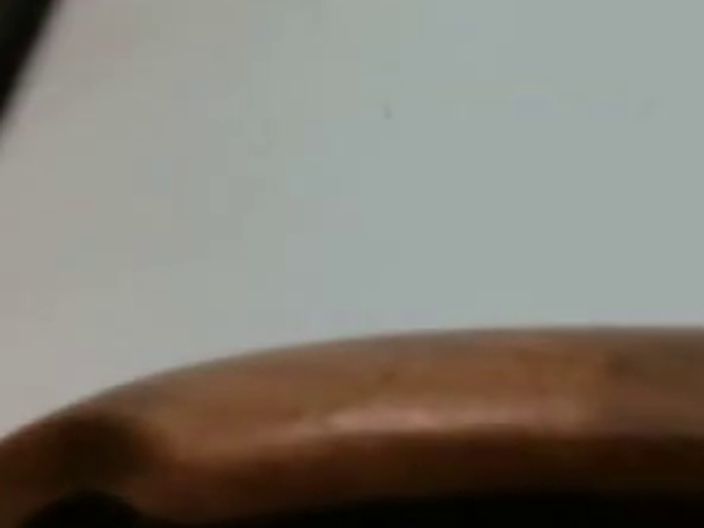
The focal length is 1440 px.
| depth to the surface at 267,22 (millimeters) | 406 |
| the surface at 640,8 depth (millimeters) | 498 |
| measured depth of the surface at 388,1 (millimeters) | 431 |
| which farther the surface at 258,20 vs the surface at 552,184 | surface at 552,184 |
